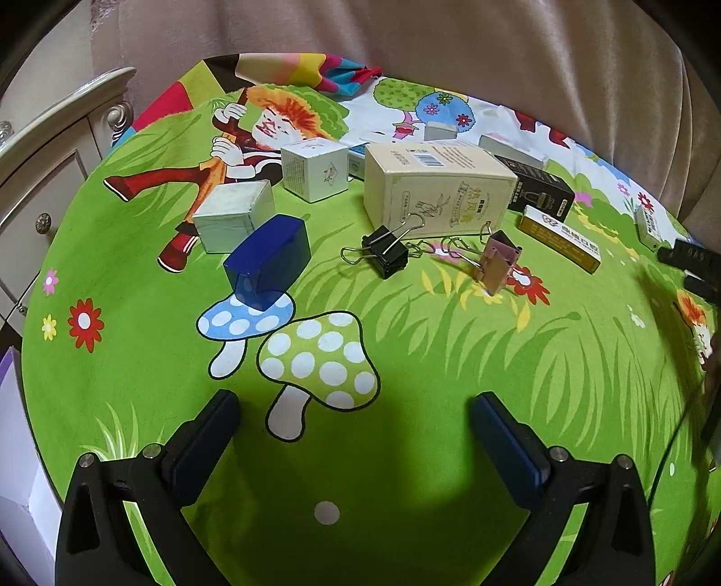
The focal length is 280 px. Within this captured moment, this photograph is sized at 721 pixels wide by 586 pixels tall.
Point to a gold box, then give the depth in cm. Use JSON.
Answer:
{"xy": [561, 237], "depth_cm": 17.1}

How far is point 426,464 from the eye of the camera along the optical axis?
0.096 meters

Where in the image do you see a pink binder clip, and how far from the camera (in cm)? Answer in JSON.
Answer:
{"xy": [498, 262], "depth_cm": 13.8}

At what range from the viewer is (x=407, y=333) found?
5.25 inches

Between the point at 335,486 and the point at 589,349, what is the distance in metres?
0.163

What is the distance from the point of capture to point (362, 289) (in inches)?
5.93

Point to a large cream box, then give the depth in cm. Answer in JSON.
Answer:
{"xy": [440, 189], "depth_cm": 15.0}

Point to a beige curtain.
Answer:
(451, 54)

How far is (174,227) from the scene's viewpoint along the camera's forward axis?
17.2cm

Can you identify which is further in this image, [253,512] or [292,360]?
[292,360]

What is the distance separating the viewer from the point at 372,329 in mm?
135

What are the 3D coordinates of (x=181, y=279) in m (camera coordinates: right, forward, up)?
(-0.113, 0.154, 0.020)

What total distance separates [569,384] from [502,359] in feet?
0.150

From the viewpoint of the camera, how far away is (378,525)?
0.265ft

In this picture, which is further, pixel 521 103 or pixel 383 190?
pixel 521 103

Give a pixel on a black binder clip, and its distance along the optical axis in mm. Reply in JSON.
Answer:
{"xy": [383, 253], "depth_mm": 149}

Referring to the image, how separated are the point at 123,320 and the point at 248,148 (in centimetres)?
19.1

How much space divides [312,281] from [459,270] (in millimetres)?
89

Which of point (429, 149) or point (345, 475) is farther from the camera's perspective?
point (429, 149)

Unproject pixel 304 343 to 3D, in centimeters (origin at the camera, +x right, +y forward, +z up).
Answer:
(-2.4, 13.0, -1.5)

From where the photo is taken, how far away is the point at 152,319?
0.438 ft

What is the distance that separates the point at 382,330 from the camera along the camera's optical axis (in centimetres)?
13.4

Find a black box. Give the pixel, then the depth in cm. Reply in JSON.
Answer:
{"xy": [541, 189], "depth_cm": 19.1}
